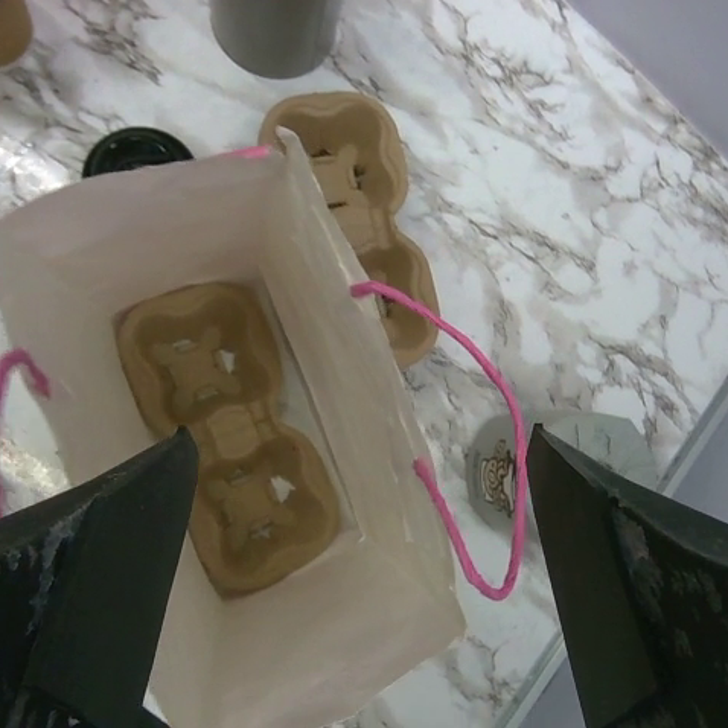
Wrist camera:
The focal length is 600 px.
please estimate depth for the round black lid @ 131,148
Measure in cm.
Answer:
45.9
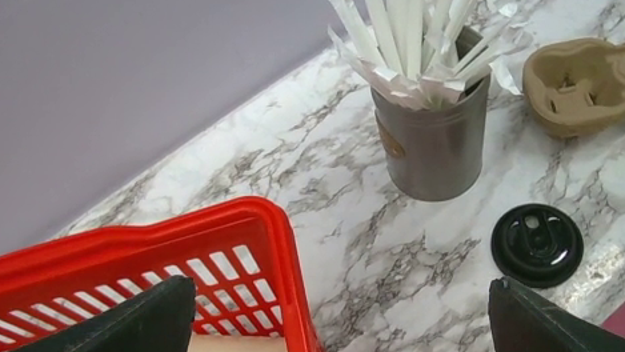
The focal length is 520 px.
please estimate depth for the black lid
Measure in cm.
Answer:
51.4
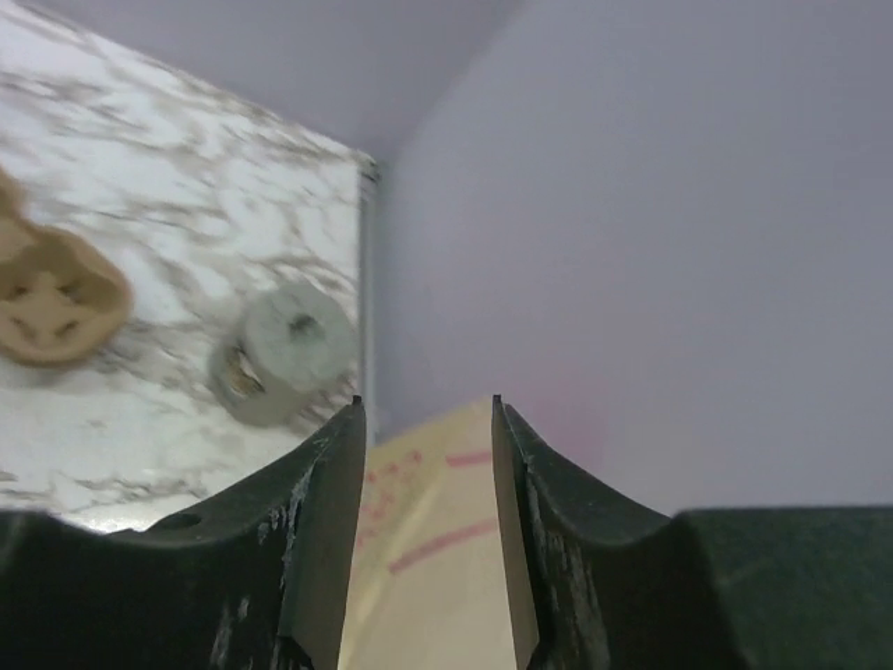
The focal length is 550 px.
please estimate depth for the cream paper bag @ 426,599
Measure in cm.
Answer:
30.5
